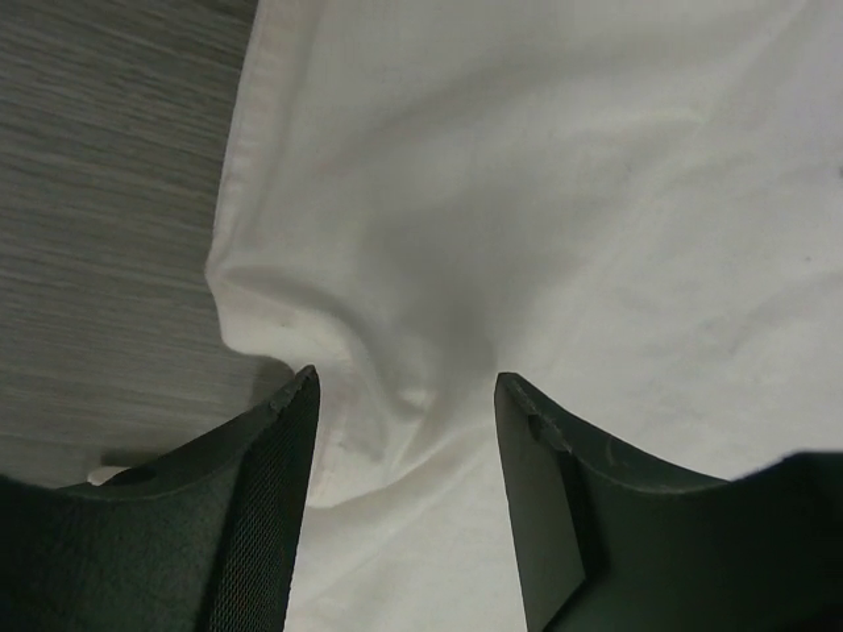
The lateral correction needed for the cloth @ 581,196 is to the right.
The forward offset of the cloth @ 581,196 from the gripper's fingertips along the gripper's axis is 5.8 cm.
